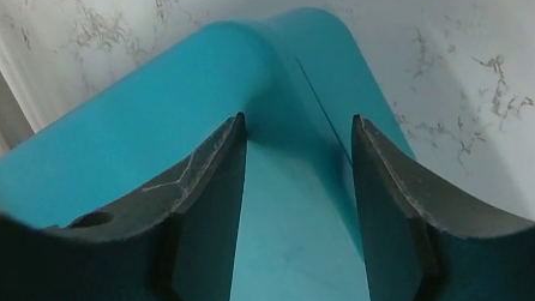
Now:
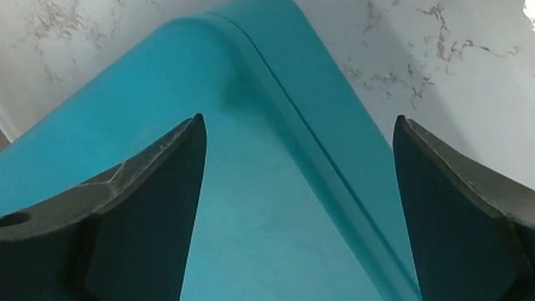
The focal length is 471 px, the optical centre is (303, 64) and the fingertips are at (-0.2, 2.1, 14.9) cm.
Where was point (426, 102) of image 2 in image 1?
[474, 158]
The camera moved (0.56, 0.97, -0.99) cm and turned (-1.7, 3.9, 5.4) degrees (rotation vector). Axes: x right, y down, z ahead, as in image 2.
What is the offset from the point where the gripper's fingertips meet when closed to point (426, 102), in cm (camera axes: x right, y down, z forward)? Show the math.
Match in image 1: (474, 158)
Lens distortion: small
Without the rotation = (474, 158) rotated by (1.7, -3.9, -5.4) degrees = (445, 127)
Shift in y = 127 - 102 = 25 px
Pixels from centre = 127 - 64 = 63 px
Depth = (focal length × move down - pixels from centre × move ahead) / shift = (471 × 0.97 - 63 × (-0.99)) / 25 = (456.87 - (-62.37)) / 25 = 519.24 / 25 = 20.8 cm
Right of the camera = (x - centre x) × depth / focal length = (426 - 303) × 20.8 / 471 = 5.4 cm
Down from the camera = (y - centre y) × depth / focal length = (102 - 64) × 20.8 / 471 = 1.7 cm
Offset = (right, down, depth) - fingertips = (5.4, 1.7, 20.8) - (-0.2, 2.1, 14.9) = (5.6, -0.4, 5.9) cm
Would the fingertips close on that exact spot? no
